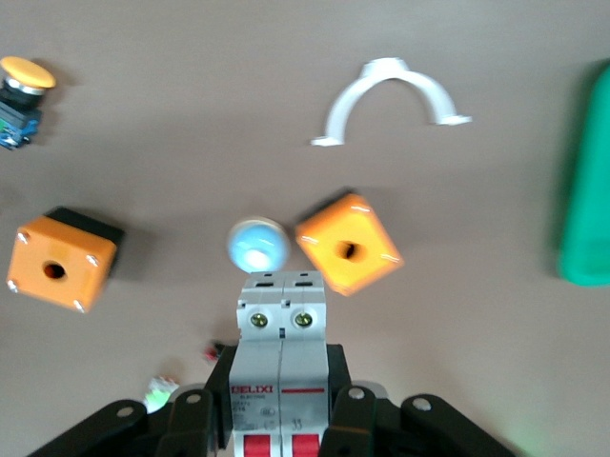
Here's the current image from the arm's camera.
Tell me how far into the scene point (250, 43) sits, measured from the camera. Tell me briefly.
Answer:
The camera is 347 mm from point (250, 43).
What's the camera depth reading for point (84, 198)? Tell me briefly.
Answer:
Estimated at 397 mm.
For this image, is point (83, 57) less than 100 mm away from the camera? Return a boolean.
Answer:
False
Pick the nearer of point (279, 109) and point (154, 407). Tell me briefly.
Answer:
Point (279, 109) is closer to the camera.
what is distance of point (97, 20) to the camera
Tell me briefly.
Answer:
332 mm from the camera.
